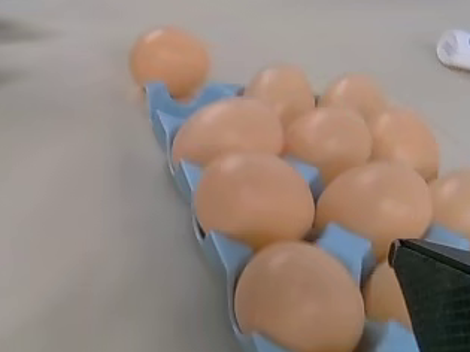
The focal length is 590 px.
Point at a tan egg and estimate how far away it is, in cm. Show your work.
Location: (379, 200)
Endpoints: (334, 180), (426, 230)
Size in the image = √((426 - 334)² + (230 - 180)²) = 105 px
Physical size ≈ 4.1 cm
Distance from the camera = focal length × physical size / size in the image = 590 × 4.1 / 105 = 23.0 cm
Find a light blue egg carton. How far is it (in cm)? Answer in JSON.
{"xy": [387, 348], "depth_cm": 18.8}
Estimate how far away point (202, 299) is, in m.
0.233
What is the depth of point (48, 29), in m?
0.424
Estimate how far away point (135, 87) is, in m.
0.375
